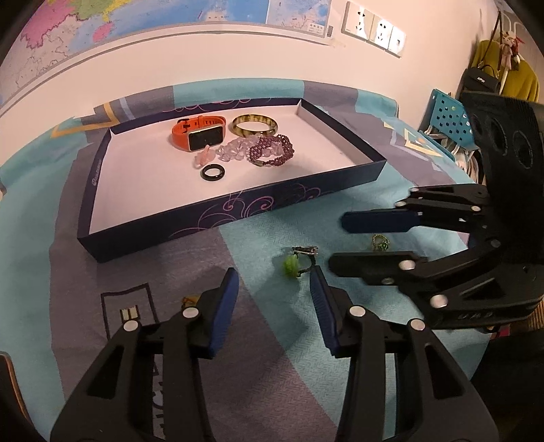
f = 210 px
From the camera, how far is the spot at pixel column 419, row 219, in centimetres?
approximately 12.0 cm

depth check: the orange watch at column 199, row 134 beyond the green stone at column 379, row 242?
yep

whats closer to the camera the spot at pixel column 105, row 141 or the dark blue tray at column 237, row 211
the dark blue tray at column 237, row 211

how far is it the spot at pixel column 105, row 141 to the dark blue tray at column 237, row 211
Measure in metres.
approximately 0.195 m

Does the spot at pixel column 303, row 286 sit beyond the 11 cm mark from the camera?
yep

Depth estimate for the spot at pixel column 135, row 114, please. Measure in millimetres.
approximately 252 mm

